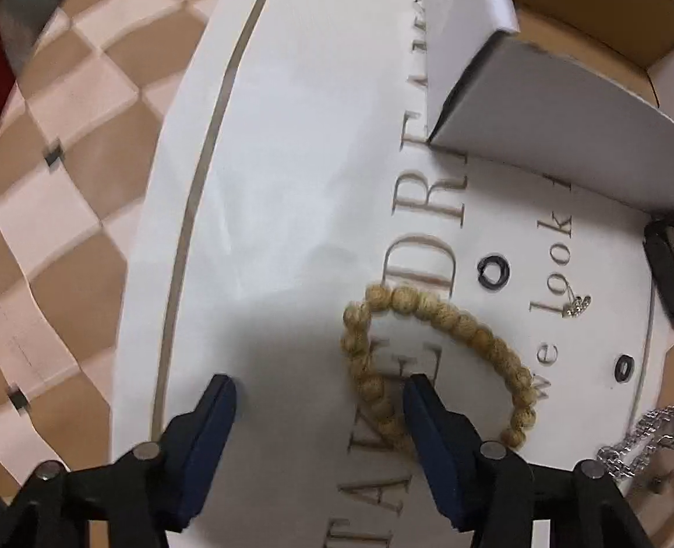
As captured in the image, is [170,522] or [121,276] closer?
[170,522]

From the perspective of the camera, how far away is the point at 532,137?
0.106m

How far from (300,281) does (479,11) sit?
4.08 inches

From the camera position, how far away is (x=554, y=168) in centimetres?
12.6

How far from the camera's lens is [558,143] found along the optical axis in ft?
0.342

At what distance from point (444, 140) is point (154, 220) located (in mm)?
115

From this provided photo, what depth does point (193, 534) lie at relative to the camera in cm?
11.4

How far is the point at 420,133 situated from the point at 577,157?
0.211ft

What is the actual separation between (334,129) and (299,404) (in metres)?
0.104

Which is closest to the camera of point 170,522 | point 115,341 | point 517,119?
point 170,522

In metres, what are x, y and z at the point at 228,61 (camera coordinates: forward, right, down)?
(0.131, -0.046, -0.093)

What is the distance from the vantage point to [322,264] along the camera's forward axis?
126 mm

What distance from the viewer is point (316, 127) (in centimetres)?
13.0

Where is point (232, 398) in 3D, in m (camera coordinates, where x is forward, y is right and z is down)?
(0.113, -0.035, 0.042)

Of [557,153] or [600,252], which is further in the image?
[600,252]

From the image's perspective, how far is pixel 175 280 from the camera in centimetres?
12.3

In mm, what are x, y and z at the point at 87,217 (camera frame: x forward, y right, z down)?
(122, -104, -25)

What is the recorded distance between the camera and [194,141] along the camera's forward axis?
127 millimetres

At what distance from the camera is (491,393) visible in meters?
0.126

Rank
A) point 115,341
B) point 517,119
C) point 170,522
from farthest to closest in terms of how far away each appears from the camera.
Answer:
point 115,341 → point 517,119 → point 170,522

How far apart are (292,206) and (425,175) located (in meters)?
0.052

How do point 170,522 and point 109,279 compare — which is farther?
point 109,279

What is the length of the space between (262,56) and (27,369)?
178 millimetres
